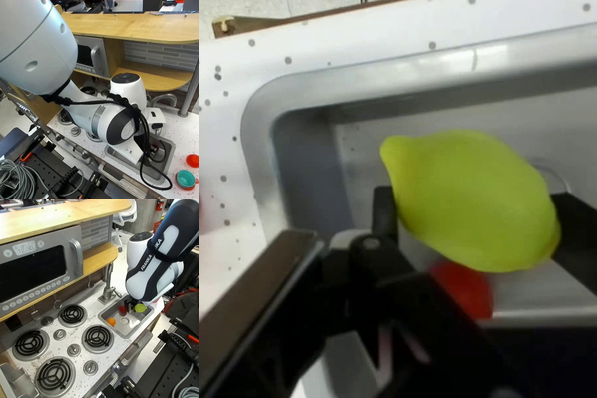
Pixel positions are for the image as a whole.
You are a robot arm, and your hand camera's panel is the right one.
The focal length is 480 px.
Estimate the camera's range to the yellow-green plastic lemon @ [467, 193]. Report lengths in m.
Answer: 0.143 m
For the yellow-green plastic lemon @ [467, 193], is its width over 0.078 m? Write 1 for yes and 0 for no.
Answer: 0
